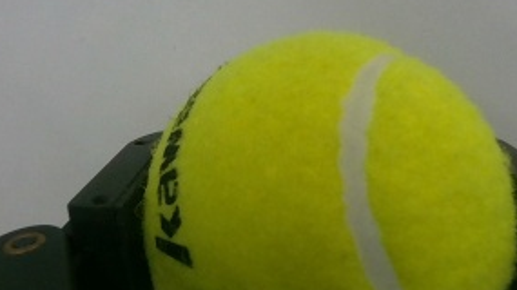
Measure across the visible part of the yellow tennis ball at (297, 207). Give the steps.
True span ≈ 6.6 cm
Edges: (146, 207), (514, 207)
Apparent span = 514 − 146 = 368 px
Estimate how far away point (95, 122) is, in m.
0.117
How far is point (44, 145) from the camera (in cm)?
11.6
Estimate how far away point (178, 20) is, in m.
0.123
